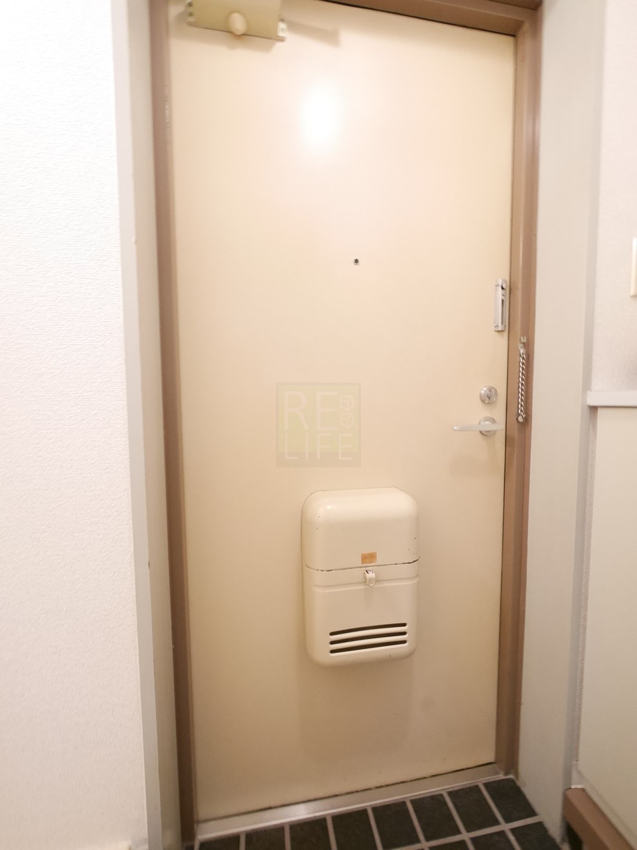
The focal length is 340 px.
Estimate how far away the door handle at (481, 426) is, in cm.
84.3
